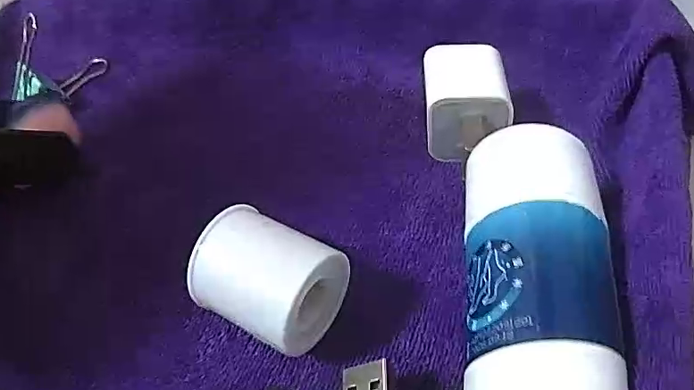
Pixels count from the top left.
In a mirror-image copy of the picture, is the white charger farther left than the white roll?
yes
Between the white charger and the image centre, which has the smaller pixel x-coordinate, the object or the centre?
the centre
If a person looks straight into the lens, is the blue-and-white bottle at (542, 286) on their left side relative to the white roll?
yes
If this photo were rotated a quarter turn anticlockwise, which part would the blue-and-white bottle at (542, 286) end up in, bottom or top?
top
